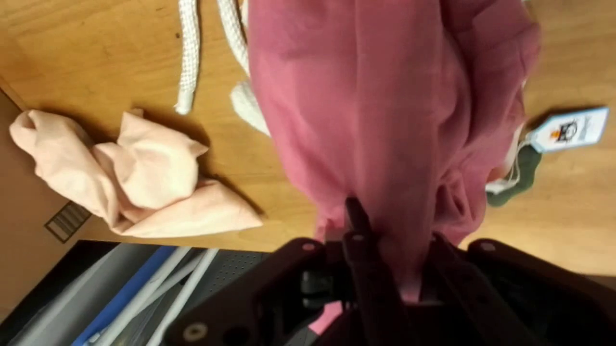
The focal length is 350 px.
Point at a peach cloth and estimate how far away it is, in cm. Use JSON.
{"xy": [154, 178], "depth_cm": 39.1}
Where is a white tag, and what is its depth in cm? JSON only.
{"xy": [570, 129], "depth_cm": 27.1}
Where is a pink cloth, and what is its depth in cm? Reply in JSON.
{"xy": [385, 119], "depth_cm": 12.7}
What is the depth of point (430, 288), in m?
0.107
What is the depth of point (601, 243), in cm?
34.8
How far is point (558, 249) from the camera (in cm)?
36.8
